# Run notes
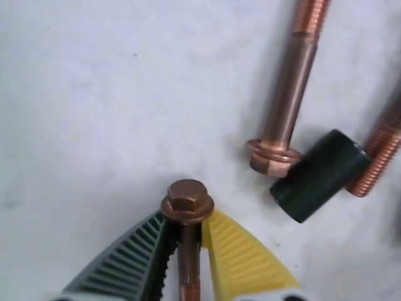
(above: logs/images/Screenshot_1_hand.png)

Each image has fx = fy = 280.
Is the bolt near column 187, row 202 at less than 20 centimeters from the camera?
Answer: yes
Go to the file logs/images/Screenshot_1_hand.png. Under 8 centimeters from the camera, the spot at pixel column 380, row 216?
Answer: no
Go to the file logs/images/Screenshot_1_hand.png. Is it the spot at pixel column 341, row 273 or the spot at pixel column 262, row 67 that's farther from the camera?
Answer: The spot at pixel column 341, row 273 is further.
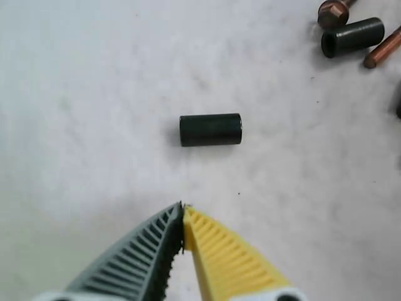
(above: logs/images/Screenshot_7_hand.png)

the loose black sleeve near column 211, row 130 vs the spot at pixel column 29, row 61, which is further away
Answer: the spot at pixel column 29, row 61
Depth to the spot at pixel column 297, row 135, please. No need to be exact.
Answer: It's roughly 17 centimeters from the lens.
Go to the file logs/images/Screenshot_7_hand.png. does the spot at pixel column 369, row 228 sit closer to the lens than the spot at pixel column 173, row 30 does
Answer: yes
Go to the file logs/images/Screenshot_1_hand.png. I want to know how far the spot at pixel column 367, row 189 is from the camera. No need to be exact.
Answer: It's 11 centimeters away.
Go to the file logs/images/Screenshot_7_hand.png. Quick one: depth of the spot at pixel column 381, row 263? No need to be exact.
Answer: Roughly 14 centimeters.
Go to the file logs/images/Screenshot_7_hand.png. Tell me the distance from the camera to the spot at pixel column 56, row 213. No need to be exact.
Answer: It's 15 centimeters away.
